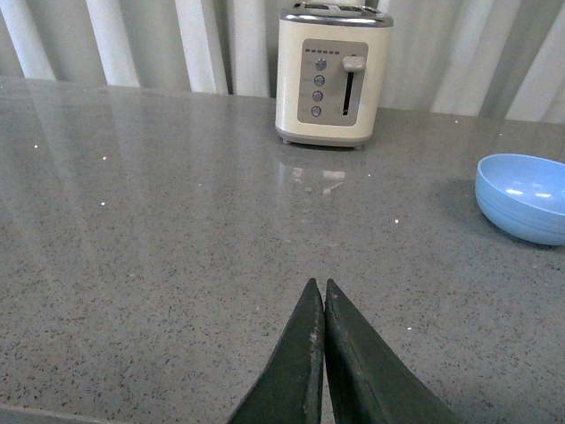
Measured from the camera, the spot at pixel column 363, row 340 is 73 mm away.
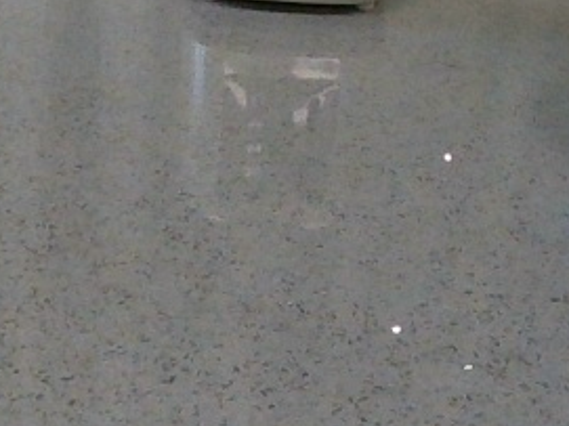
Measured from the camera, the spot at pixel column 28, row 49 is 500 mm away.
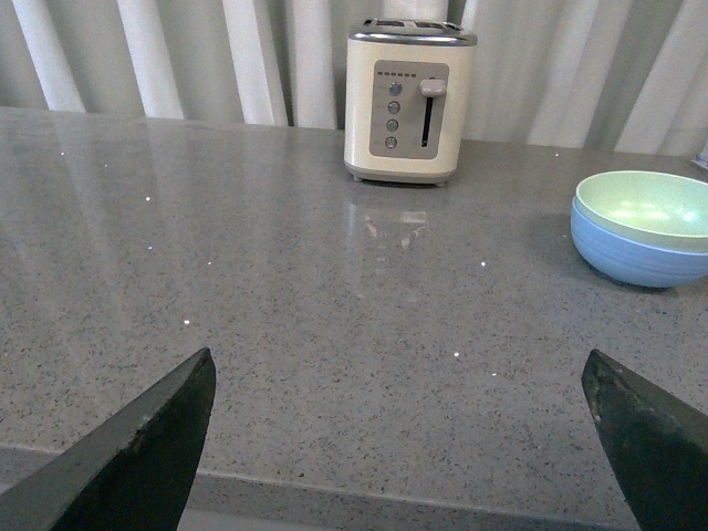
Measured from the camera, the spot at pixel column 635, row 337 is 336 mm away.
